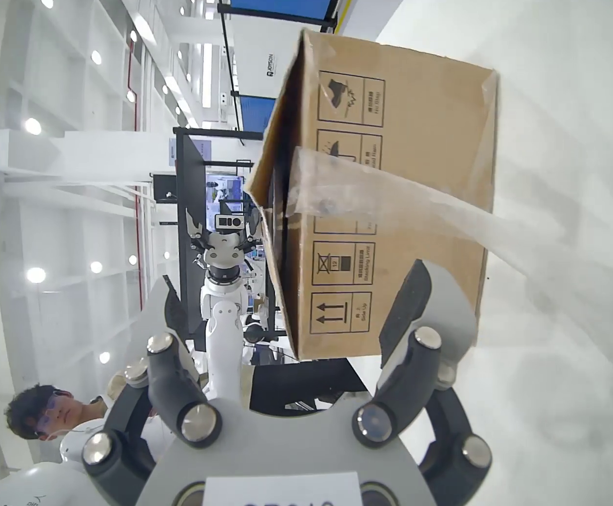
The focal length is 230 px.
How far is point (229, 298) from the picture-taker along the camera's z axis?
0.474 m

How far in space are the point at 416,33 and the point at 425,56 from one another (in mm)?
158

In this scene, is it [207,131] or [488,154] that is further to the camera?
[207,131]

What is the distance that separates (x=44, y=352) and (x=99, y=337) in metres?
1.003

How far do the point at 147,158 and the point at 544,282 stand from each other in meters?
3.959

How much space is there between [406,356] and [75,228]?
5.132 m

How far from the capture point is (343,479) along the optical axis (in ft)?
0.153

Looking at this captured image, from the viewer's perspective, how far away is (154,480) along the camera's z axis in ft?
0.151

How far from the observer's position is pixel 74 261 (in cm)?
352.8

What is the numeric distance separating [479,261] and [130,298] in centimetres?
587.1

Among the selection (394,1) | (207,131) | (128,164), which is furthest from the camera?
(128,164)

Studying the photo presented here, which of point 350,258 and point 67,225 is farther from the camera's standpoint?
point 67,225

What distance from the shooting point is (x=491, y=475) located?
0.601 ft

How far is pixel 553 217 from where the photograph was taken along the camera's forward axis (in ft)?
0.481

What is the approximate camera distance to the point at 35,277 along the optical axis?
2.880 m

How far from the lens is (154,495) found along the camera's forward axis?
44 millimetres

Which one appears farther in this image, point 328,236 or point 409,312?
point 328,236

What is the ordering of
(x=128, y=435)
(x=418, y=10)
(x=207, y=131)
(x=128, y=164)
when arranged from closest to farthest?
(x=128, y=435), (x=418, y=10), (x=207, y=131), (x=128, y=164)

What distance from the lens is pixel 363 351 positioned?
18.8cm

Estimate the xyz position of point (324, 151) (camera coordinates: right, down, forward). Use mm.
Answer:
(12, -70, 165)

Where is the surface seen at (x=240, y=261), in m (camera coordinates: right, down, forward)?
(-0.124, 0.021, 0.436)

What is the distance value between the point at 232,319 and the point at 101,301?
16.559 ft

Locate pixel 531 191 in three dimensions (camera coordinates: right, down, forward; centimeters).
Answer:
(15.6, -4.2, 15.9)
